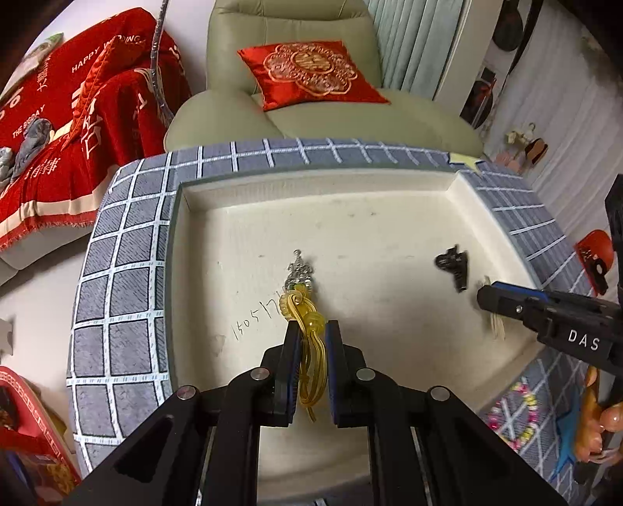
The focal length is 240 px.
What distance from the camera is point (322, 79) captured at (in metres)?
0.57

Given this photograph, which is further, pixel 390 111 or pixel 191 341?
pixel 390 111

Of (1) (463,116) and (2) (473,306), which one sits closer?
(2) (473,306)

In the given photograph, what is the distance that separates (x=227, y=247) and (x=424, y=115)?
81.2cm

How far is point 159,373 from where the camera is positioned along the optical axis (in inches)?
4.59

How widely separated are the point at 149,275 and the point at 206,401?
0.12 meters

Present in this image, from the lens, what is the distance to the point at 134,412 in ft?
0.32

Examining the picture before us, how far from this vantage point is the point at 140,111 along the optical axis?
39.4 centimetres

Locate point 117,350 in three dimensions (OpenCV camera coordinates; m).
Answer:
(-0.132, 0.057, 0.114)

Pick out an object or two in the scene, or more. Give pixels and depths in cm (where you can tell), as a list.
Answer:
- cream tray [203,249]: 16.5 cm
- yellow beaded cord ornament [308,323]
- black hair clip [454,267]: 17.6 cm
- red cushion [308,74]: 55.5 cm
- grey checked tablecloth [129,273]: 14.4 cm
- red-covered sofa [58,129]

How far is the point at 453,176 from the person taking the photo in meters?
0.23

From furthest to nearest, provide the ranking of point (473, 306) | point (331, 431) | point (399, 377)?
1. point (473, 306)
2. point (399, 377)
3. point (331, 431)

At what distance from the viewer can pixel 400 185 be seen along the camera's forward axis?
227mm

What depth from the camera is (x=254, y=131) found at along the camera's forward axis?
0.42 metres

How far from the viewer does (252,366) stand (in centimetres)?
12.8

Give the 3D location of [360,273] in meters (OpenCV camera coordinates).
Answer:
(0.034, 0.005, 0.172)

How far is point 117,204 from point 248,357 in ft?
0.68

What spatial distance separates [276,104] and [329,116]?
0.543 feet
